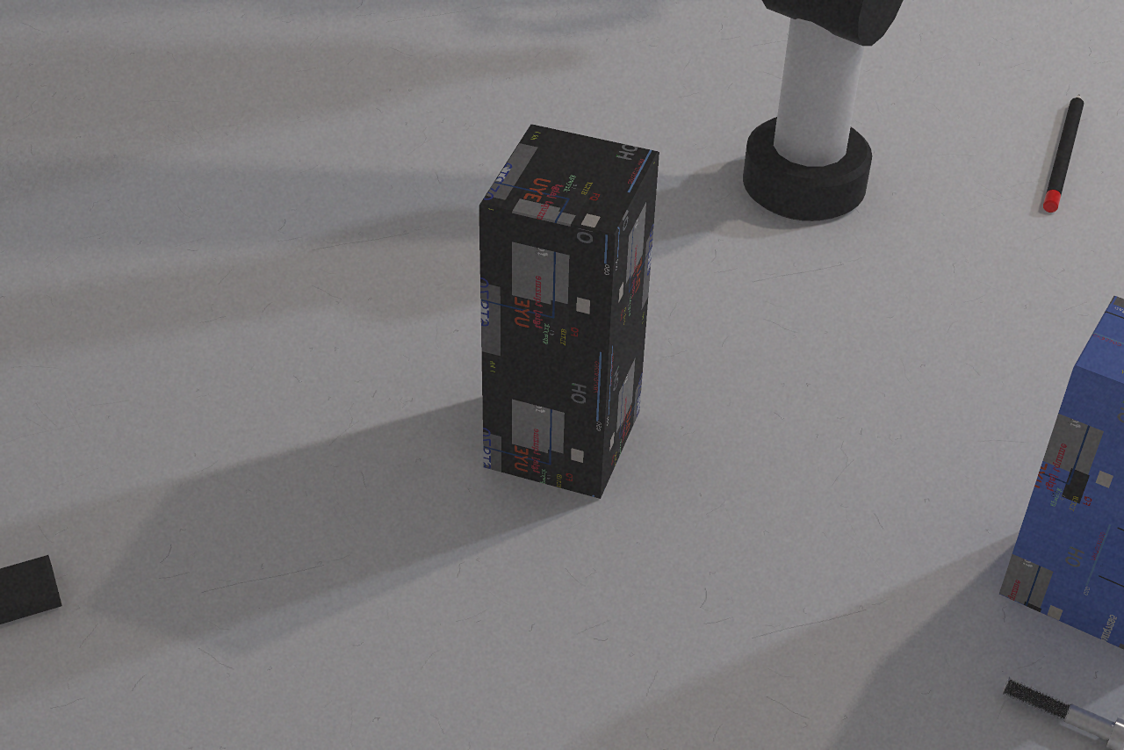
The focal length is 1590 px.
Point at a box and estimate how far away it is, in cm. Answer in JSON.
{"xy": [565, 306], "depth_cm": 79.8}
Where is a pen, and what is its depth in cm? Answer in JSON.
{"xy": [1063, 155], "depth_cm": 111.8}
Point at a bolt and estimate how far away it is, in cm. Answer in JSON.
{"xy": [1070, 714], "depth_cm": 77.3}
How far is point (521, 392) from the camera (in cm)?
84.9
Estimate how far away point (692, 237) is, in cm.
105.8
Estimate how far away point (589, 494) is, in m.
0.885
